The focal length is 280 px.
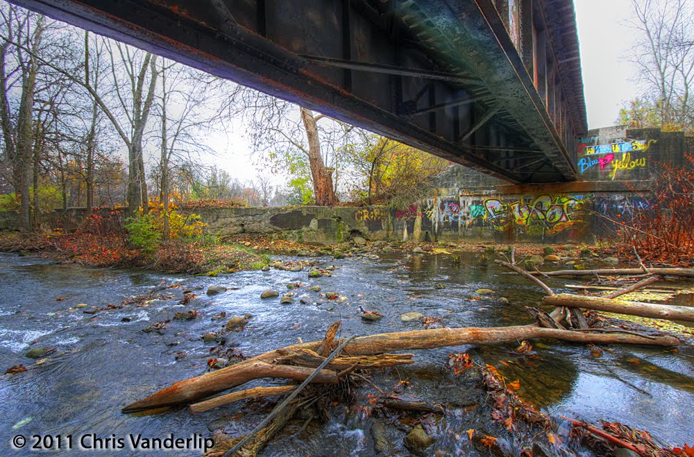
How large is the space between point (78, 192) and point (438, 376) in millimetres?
23748

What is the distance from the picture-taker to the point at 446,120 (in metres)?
6.44

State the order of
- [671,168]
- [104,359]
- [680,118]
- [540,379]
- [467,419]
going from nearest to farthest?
[467,419] < [540,379] < [104,359] < [671,168] < [680,118]

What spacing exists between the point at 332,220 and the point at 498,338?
11490 millimetres

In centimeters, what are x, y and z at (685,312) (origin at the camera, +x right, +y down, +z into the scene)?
(331, 82, 276)

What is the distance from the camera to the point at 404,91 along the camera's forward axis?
495 centimetres

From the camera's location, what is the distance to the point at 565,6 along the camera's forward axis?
4707 mm

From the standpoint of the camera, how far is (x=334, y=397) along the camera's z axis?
2.20m

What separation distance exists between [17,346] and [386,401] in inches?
173

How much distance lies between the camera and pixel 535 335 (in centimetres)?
305

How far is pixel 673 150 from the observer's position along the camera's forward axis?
34.7 feet

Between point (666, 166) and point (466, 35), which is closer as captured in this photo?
point (466, 35)

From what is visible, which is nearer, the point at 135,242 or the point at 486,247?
the point at 135,242

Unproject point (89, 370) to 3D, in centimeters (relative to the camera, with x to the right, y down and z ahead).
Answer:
(-257, 142, 282)

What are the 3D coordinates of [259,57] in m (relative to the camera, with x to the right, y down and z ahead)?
(-0.90, -1.76, 2.92)

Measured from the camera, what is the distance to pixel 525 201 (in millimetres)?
12961

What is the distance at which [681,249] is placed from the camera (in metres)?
6.17

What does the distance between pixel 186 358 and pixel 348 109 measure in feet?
12.1

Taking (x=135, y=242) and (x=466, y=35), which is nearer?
(x=466, y=35)

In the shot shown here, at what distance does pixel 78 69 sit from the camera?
10.3m

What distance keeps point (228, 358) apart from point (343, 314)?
5.92 ft

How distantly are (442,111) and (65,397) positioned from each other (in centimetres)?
718

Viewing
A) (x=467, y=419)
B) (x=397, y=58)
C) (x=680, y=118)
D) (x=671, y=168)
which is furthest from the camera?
(x=680, y=118)
